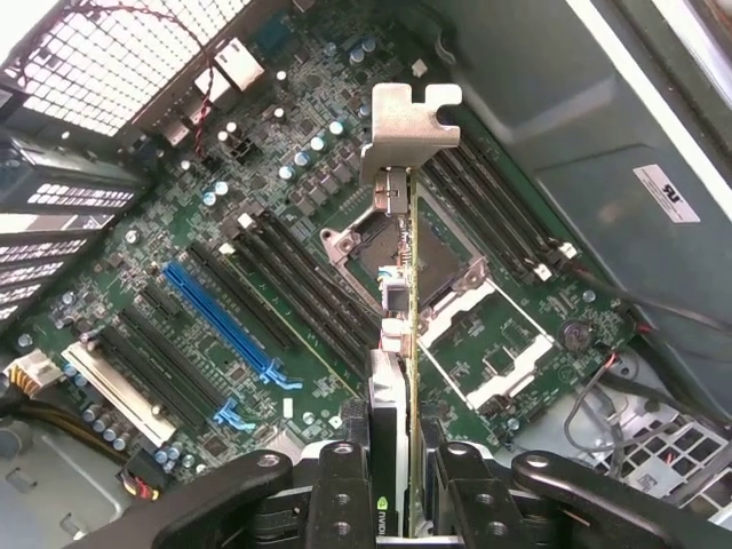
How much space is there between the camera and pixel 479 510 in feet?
0.262

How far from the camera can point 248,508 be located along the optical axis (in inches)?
3.63

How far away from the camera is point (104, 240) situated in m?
0.285

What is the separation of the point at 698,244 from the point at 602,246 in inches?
3.29

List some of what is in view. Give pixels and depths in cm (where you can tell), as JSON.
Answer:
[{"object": "processor socket", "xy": [440, 269], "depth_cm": 29.1}, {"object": "motherboard", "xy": [230, 228], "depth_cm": 26.9}, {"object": "gpu", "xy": [399, 344]}]

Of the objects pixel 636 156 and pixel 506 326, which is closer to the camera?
pixel 636 156

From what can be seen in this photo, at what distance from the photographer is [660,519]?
80 mm

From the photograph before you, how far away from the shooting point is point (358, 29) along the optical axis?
27.2 centimetres

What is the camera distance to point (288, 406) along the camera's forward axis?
0.993 ft

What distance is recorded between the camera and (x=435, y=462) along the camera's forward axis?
10.9 centimetres

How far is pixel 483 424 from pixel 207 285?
0.682ft

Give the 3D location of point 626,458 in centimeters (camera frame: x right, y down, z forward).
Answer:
(18.3, 12.5, 31.2)

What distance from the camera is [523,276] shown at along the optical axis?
278 millimetres

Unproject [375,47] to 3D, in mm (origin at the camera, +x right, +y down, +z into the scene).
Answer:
(7, -142, 272)

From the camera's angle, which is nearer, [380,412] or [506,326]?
[380,412]

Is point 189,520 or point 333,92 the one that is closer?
point 189,520

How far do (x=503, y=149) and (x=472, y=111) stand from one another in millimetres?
31

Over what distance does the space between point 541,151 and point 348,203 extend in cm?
11.7
